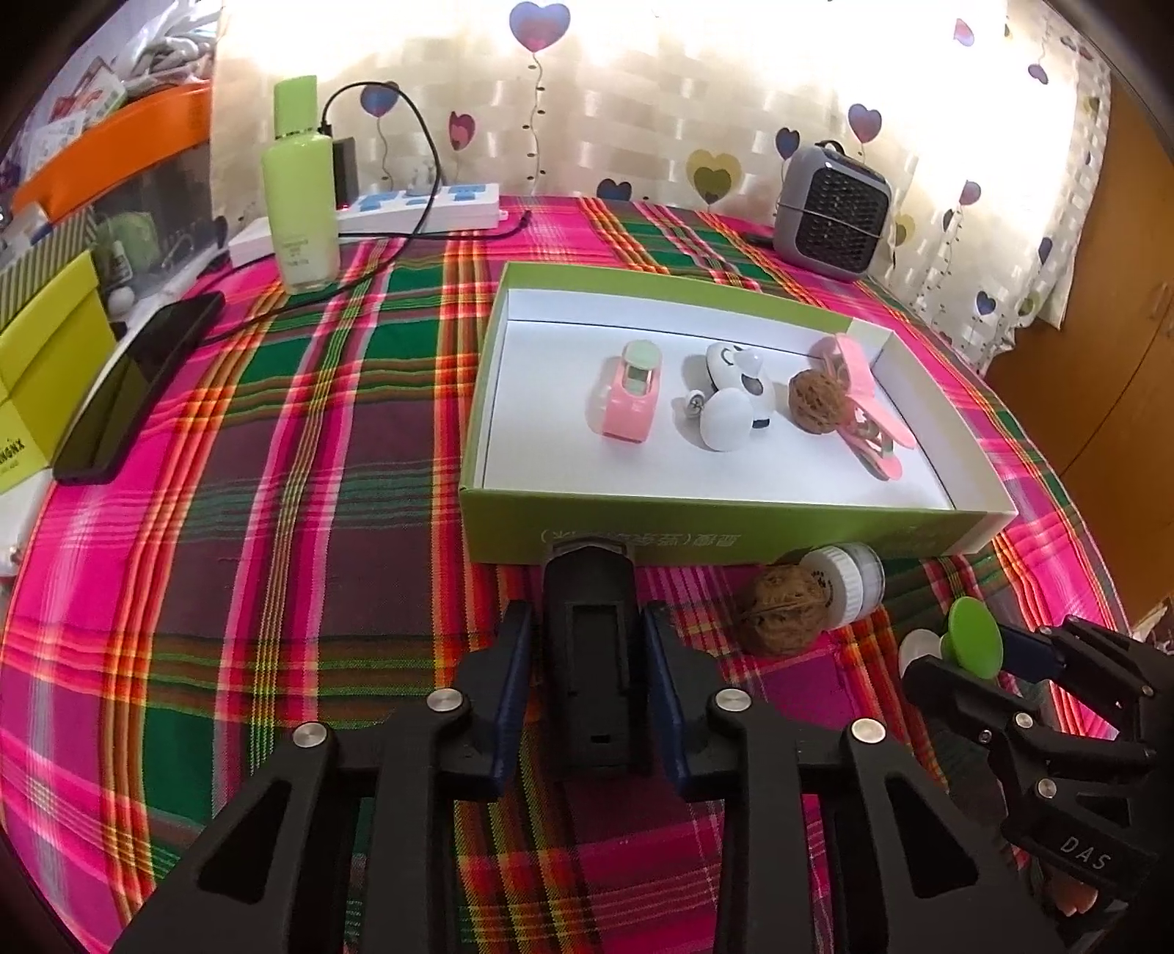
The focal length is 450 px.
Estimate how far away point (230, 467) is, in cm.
14.8
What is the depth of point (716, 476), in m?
0.173
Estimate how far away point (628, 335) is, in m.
0.227
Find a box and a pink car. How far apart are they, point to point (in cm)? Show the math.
Box: pixel (540, 478), depth ~ 16.1 cm
Pink car: pixel (633, 392), depth ~ 16.7 cm
Difference across the image ~ 4.8 cm
Depth difference = 16.7 - 16.1 = 0.6 cm
Straight-line distance = sqrt(difference across the image**2 + depth difference**2) = sqrt(4.8**2 + 0.6**2) = 4.8 cm
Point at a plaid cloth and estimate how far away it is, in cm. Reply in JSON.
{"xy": [271, 568], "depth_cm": 12.6}
